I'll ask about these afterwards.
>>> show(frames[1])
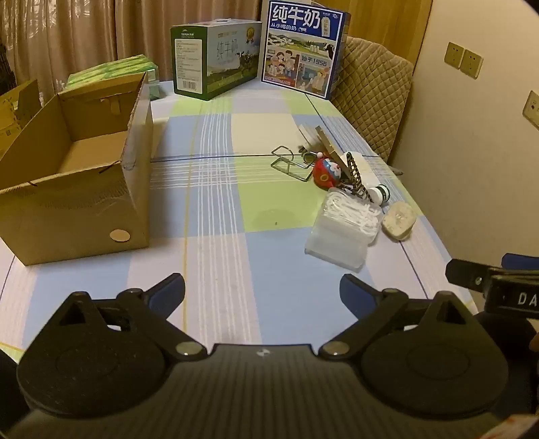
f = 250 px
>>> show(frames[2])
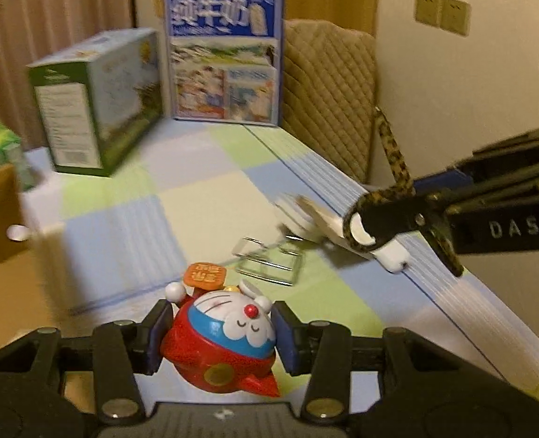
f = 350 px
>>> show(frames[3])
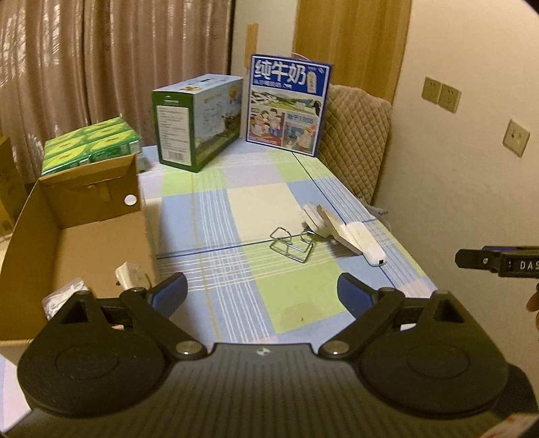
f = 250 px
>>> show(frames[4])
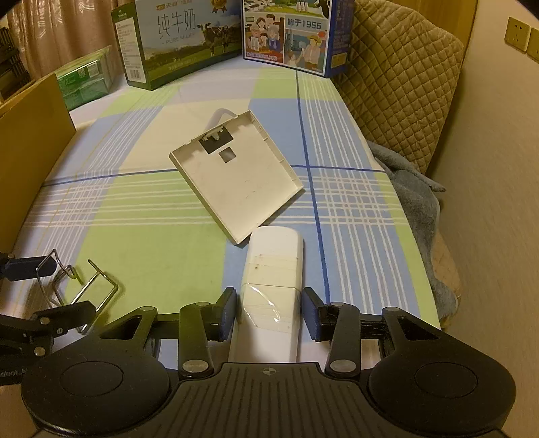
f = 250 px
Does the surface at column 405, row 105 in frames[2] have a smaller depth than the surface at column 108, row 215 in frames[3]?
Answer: No.
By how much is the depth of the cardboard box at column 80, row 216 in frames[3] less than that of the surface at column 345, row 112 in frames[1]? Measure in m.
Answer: 0.414
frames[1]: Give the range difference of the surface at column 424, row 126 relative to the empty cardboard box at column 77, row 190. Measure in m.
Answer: 0.622
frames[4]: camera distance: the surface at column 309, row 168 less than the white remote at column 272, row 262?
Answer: No.
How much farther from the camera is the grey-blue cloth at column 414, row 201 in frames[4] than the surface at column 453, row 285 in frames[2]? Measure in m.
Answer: 0.139
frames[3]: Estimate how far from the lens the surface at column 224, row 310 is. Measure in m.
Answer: 0.334
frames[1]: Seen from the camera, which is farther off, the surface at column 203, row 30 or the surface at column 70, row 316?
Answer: surface at column 203, row 30
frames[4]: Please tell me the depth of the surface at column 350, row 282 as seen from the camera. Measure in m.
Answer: 0.180
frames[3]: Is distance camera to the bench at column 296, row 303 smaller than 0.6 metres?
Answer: Yes.
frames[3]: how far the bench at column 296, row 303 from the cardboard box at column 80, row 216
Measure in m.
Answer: 0.440
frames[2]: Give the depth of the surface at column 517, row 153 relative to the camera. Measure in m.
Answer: 0.157
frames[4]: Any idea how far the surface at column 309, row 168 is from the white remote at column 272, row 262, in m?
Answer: 0.144
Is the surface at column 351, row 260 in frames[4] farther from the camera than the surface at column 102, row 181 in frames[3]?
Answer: No.
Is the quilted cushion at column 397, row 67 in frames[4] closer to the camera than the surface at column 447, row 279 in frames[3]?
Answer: Yes.
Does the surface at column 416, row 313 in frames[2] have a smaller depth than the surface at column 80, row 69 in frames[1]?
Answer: Yes.
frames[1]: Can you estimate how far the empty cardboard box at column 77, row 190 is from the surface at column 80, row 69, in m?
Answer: 1.673
